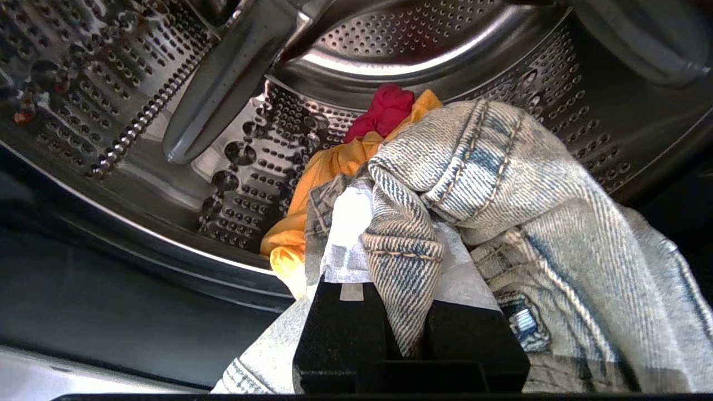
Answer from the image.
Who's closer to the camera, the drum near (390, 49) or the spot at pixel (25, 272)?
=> spot at pixel (25, 272)
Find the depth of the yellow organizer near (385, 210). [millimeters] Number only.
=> Yellow organizer not visible.
